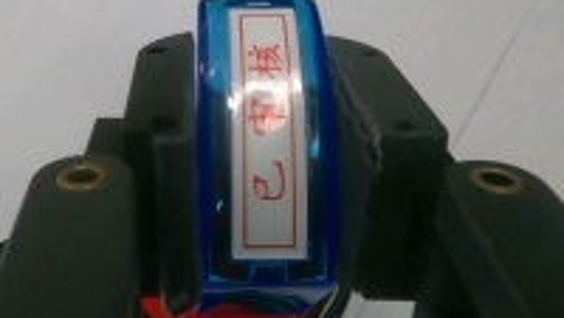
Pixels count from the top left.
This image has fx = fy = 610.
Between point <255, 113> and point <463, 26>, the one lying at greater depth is point <463, 26>.
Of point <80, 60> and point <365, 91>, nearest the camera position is point <365, 91>.
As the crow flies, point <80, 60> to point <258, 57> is 0.123 m.
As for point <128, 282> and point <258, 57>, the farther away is point <258, 57>.
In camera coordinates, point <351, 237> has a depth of 0.084 m.
